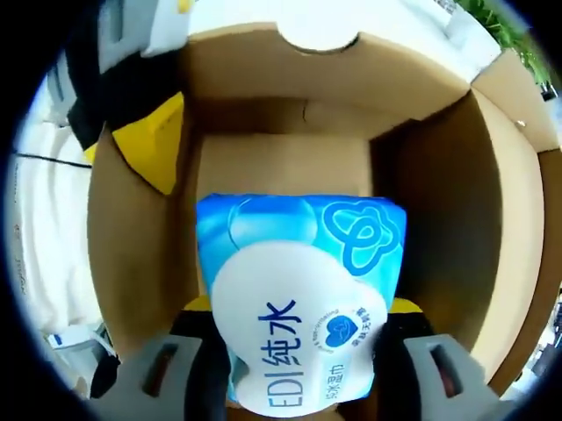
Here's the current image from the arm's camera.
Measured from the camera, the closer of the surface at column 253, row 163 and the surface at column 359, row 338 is the surface at column 359, row 338.
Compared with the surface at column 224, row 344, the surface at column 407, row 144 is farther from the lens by 41 mm.
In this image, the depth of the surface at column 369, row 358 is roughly 64 mm.
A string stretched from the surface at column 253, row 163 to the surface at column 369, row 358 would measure 136 mm.
